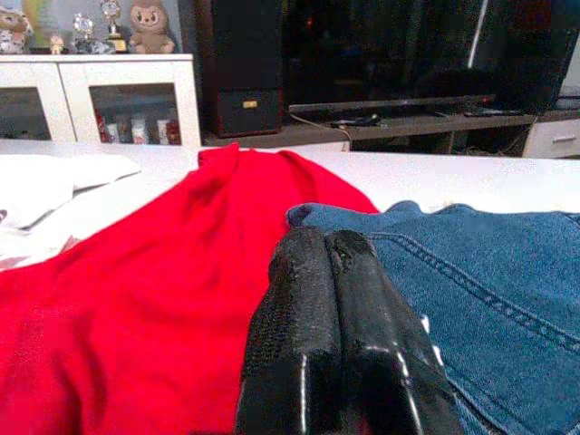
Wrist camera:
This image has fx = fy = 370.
### How far does pixel (517, 373) lie from the point of view of this shot? (in centimeters) No need to be exact. Leave out the unit.
14

### What depth does the camera see pixel (183, 270) at? (in centimeters) No need to be exact. Leave out the unit.
31

### Guess how far pixel (392, 207) is from the lens. (in centimeters) No need to be exact. Leave out the unit.
39

### In this picture, how far from the camera is pixel (269, 236)? (in centimeters) No need to be exact. Leave out the unit.
35

### Pixel (238, 257) and pixel (95, 214): which is further from the camera?
pixel (95, 214)

### depth from camera for pixel (46, 50)
(in centimeters) No need to be exact. Leave out the unit.
121

